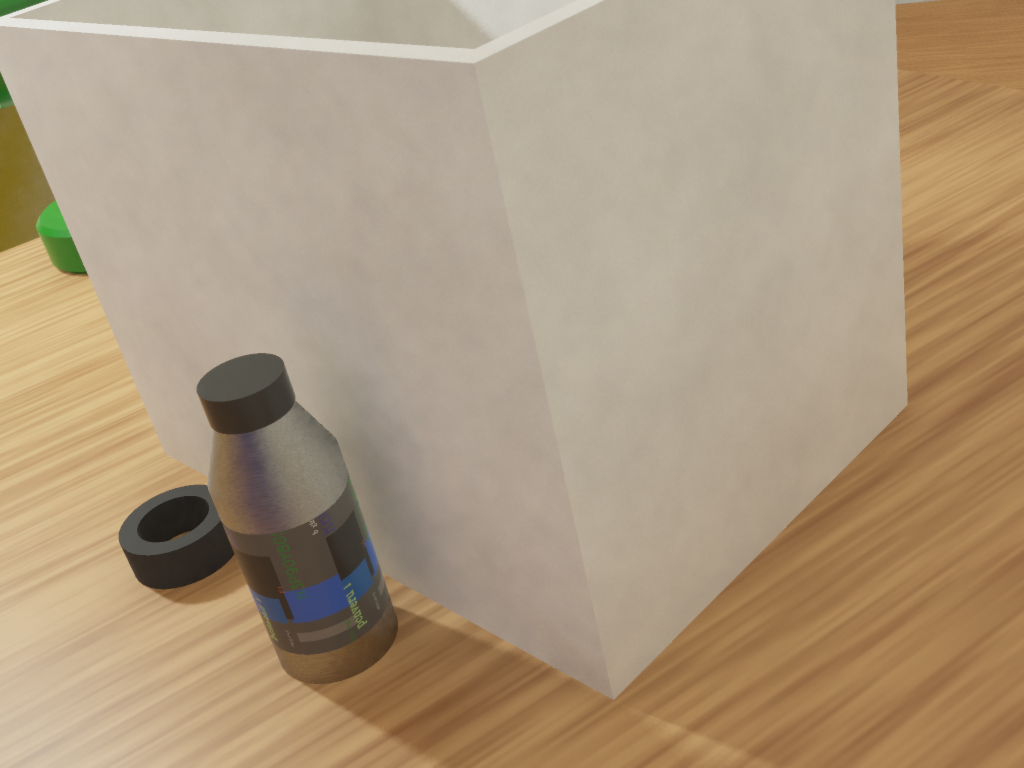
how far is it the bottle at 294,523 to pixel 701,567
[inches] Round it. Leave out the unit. 6
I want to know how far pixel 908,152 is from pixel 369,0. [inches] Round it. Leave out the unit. 14
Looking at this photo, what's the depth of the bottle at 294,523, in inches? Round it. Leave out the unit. 15
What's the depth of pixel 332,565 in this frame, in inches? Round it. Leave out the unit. 16
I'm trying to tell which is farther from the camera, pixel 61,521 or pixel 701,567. pixel 61,521
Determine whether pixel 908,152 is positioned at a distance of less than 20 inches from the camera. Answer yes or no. no
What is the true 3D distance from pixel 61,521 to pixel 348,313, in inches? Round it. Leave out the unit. 10
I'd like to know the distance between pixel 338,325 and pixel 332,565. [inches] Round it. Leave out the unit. 3
